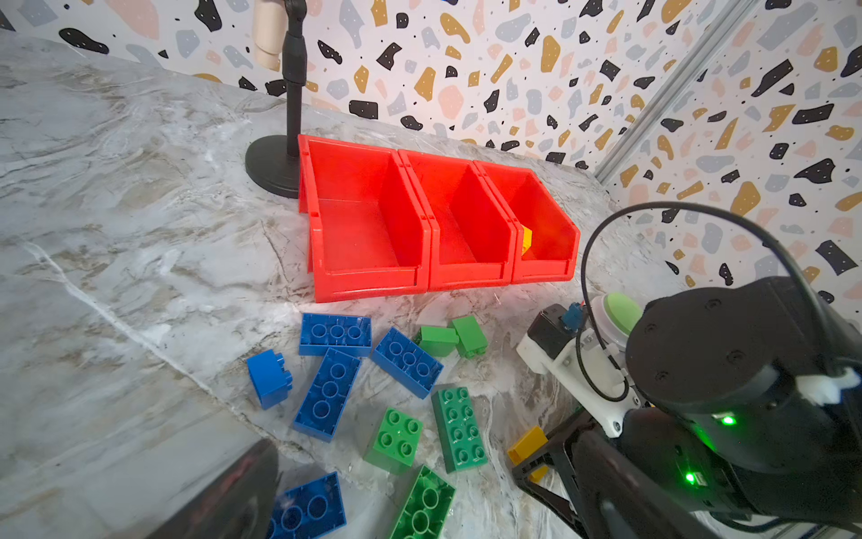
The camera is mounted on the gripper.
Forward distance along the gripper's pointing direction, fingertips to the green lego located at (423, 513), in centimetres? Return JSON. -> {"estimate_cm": 6.6}
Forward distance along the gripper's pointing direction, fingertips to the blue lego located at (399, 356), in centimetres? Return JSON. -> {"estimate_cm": 17.6}
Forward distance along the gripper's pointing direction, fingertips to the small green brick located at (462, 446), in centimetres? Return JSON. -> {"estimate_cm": 11.4}
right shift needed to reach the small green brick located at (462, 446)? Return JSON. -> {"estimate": true}
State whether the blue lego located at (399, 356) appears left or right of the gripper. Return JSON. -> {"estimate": "left"}
